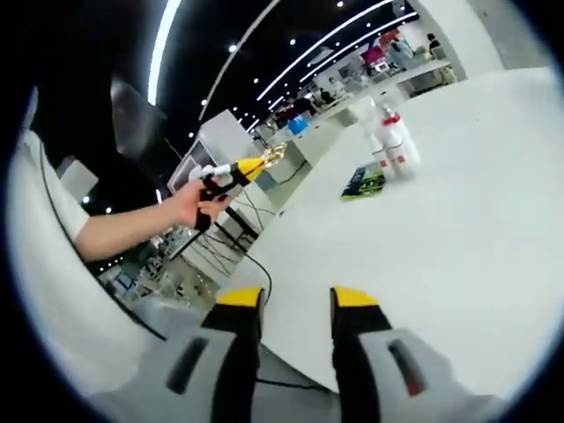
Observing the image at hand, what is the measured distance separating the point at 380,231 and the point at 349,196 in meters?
0.16

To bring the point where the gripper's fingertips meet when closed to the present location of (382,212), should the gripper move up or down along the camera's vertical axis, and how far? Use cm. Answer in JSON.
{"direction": "up", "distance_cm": 4.3}

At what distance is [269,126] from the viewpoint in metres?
5.02

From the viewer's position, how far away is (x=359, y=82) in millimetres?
3898

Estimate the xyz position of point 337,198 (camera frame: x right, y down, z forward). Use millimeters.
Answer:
(111, -20, 479)

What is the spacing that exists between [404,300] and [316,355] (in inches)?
5.19

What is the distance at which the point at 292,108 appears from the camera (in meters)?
4.37

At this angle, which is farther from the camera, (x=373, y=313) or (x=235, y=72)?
(x=235, y=72)

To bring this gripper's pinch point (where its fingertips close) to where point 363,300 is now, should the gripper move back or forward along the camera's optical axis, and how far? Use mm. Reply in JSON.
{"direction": "back", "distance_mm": 49}

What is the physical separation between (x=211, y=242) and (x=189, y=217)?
1585 mm

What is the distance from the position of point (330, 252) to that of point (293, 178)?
3648mm

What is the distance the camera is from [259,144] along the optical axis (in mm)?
4052

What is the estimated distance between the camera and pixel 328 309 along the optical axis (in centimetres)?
23.7

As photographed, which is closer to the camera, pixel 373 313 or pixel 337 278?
pixel 373 313

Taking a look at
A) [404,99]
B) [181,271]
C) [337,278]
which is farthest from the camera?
[181,271]

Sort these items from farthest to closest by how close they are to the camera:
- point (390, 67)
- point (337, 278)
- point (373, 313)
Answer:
point (390, 67) > point (337, 278) > point (373, 313)

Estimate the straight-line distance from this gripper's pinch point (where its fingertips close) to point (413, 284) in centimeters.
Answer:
15.3

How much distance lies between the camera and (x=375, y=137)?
1.100 ft

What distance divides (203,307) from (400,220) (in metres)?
2.62

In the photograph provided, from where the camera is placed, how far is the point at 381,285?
215 millimetres

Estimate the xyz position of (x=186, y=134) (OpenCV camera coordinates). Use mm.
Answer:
(-2946, -1946, 4100)

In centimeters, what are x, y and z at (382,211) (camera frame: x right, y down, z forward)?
(16.6, 1.1, 32.6)

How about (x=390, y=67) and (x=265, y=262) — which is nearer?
(x=265, y=262)

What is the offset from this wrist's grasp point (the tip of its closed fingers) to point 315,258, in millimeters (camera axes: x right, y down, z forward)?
(30, 48, 223)

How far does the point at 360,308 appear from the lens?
7.3 cm

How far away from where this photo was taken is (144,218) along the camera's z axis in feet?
0.86

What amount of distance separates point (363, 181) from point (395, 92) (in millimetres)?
2037
